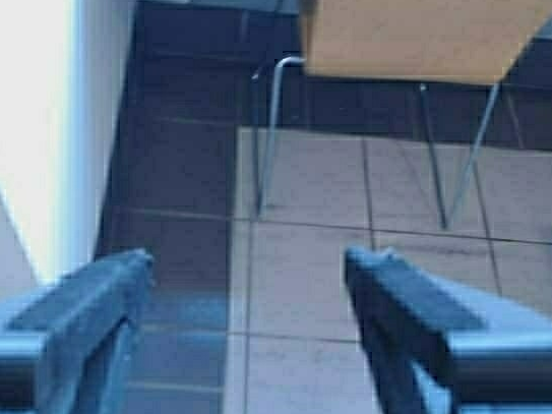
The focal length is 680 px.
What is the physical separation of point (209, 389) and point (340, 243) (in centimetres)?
43.9

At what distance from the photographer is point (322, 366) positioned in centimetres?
133.0

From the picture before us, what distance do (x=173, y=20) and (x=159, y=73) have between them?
0.14 m

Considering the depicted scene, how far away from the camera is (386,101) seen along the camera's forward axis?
174.0cm

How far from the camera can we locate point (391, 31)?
42.59 inches

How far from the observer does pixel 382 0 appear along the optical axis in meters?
1.02

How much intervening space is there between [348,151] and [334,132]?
6.0 centimetres

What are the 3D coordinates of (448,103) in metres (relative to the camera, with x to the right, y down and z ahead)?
(0.443, -0.266, 1.762)

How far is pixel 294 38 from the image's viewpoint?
5.459 feet

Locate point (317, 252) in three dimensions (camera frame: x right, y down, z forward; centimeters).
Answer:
(9.1, 10.0, 147.0)

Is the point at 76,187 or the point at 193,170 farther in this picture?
the point at 193,170

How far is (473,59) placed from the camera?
1157 millimetres

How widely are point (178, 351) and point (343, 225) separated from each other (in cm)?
46.9

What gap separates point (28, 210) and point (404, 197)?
3.278 feet

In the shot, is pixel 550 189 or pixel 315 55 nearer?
pixel 315 55

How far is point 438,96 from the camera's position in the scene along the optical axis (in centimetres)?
177.2

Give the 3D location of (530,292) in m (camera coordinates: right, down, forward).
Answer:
(0.561, 0.189, 1.497)

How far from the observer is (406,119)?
1717 millimetres

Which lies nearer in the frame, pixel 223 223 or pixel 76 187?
pixel 76 187

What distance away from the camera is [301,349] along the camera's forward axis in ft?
4.41

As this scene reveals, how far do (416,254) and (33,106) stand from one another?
975 mm
